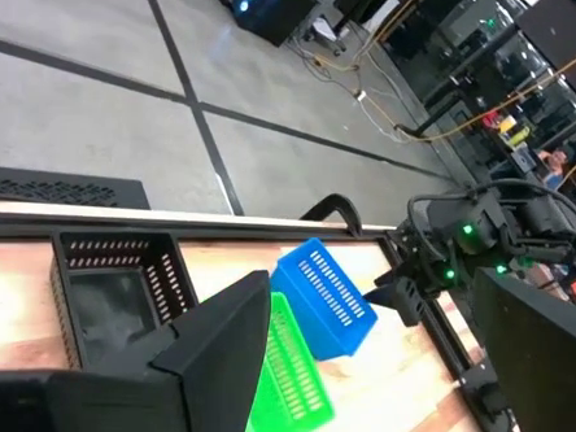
**Calculate the distance from point x=118, y=14 to point x=266, y=288. Report lengths in metres. Digits only.**
2.62

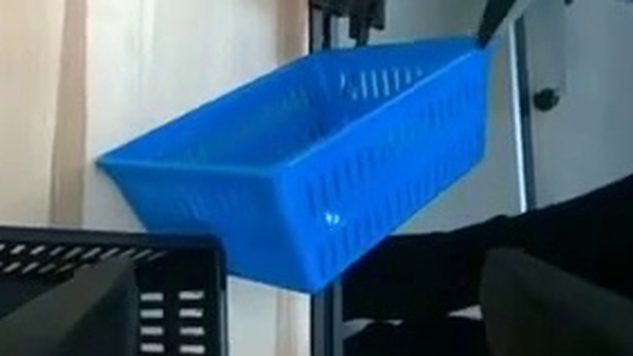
**Calculate the distance from point x=334, y=260 to point x=464, y=5. Report lengths in metres. Digits only.**
1.58

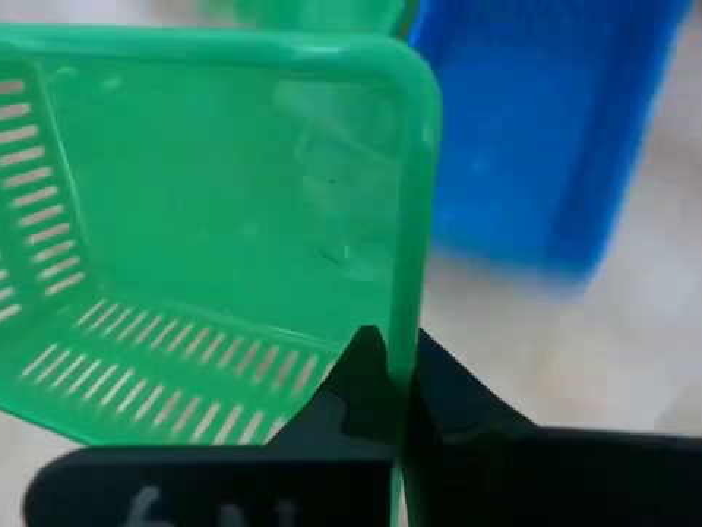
**Calculate the distance from point x=43, y=375 to point x=315, y=350. Report lengths in metres. Digits only.**
0.09

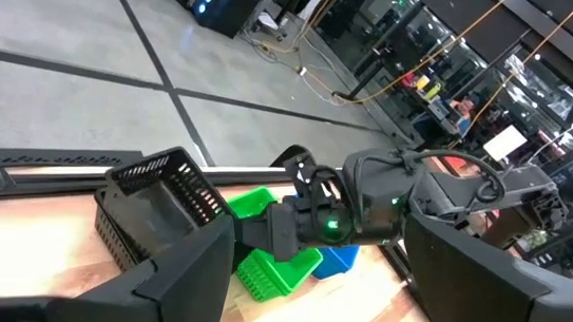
**Calculate the distance from point x=203, y=49 to point x=541, y=202. Report lengths in metres. Digits only.**
2.94

